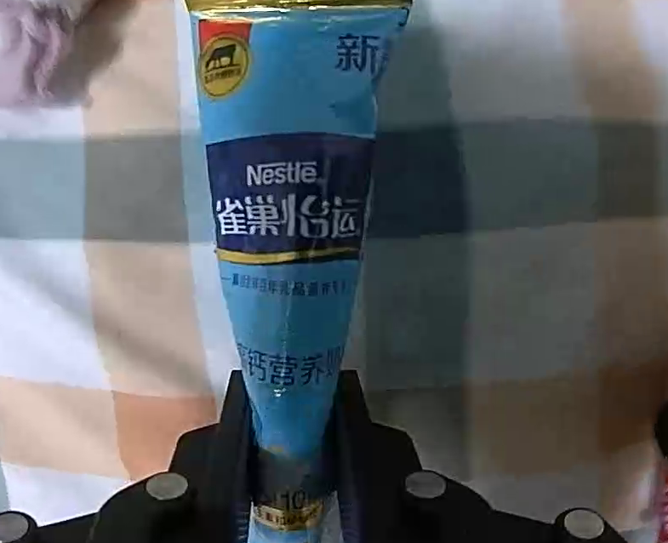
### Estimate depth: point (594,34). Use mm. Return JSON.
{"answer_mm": 138}

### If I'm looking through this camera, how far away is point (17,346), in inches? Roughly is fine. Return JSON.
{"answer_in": 5}

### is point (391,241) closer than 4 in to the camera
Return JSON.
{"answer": false}

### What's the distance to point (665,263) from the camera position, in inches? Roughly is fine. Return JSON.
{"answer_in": 6}

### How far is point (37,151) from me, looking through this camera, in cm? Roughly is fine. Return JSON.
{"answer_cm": 13}

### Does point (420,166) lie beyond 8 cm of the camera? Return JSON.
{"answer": true}

